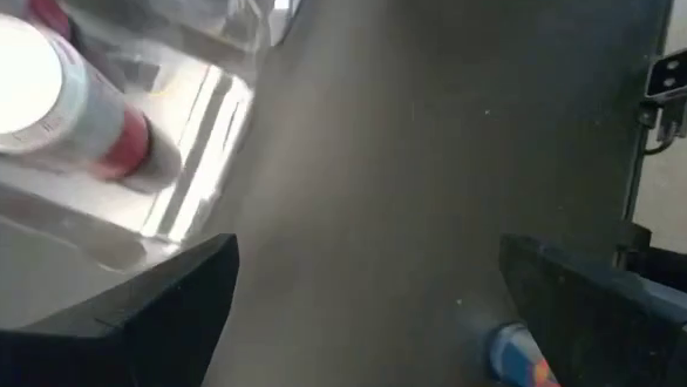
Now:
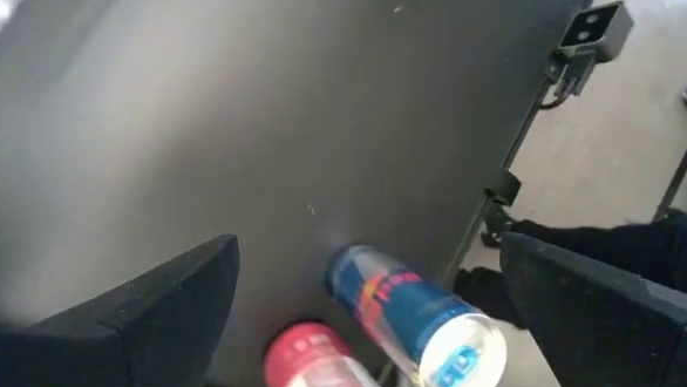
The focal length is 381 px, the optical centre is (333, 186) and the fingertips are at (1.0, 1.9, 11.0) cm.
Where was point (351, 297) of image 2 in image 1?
[521, 381]
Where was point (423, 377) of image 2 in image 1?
out of view
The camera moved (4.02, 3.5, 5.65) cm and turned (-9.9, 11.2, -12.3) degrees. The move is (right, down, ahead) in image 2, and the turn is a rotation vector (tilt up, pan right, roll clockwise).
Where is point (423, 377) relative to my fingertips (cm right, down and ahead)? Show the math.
Same point in image 1: out of view, so can't triangulate
Estimated depth ≈ 17.9 cm
Right of the camera = (x - centre x) · depth / focal length = (423 - 333) · 17.9 / 381 = 4.2 cm
Down from the camera = (y - centre y) · depth / focal length = (377 - 186) · 17.9 / 381 = 9.0 cm
Offset = (right, down, depth) - fingertips = (4.2, 9.0, 17.9) - (1.0, 1.9, 11.0) = (3.2, 7.1, 6.9) cm
If I closed now, would that point be between the fingertips? no
